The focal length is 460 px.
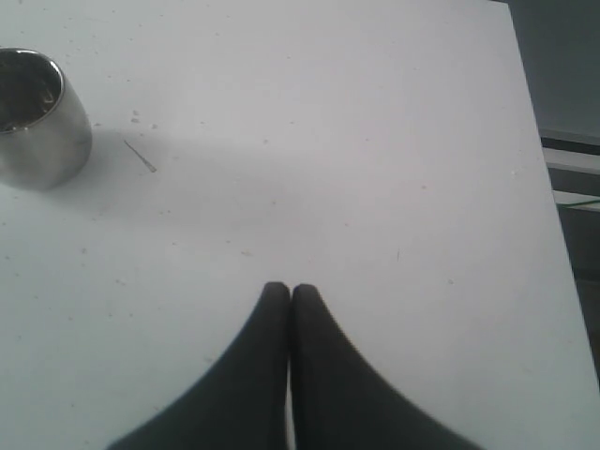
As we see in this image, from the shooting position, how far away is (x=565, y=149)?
110.8 centimetres

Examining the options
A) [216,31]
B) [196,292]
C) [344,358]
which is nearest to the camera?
[344,358]

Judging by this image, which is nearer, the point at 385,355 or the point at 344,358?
the point at 344,358

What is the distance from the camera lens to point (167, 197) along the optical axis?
359 millimetres

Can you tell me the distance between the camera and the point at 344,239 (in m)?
0.36

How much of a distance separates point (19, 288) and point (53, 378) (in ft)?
0.22

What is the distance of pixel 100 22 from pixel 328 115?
9.34 inches

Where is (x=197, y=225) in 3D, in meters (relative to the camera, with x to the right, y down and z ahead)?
(-0.077, 0.014, 0.350)

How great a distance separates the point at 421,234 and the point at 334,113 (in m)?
0.14

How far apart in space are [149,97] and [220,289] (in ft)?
0.62

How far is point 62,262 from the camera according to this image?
322 mm

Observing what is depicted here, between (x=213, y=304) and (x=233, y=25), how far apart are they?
0.957 feet

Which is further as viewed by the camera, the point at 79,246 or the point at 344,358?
the point at 79,246

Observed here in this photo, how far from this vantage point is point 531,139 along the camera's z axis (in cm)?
43.9

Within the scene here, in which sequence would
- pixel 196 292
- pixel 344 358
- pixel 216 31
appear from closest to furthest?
pixel 344 358 < pixel 196 292 < pixel 216 31

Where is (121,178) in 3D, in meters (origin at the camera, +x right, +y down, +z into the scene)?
(-0.139, -0.022, 0.362)

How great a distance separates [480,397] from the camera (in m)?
0.31

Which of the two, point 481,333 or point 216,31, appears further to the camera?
point 216,31

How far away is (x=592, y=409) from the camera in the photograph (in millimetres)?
316

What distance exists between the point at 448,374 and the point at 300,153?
205 mm

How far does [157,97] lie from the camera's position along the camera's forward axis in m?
0.41

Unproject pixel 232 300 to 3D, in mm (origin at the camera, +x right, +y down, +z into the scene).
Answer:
(-47, 66, 323)

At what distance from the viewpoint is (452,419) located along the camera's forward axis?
301mm
